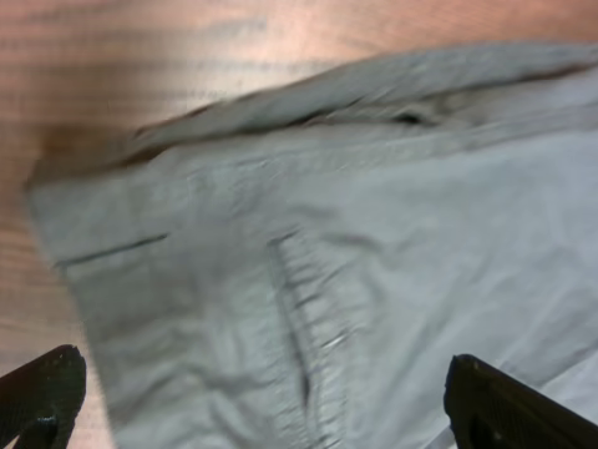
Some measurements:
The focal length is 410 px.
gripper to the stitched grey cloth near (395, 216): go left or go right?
Right
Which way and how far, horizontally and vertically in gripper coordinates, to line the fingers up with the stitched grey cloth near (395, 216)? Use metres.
0.079 metres right, 0.033 metres down
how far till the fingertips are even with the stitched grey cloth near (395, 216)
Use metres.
0.157 metres
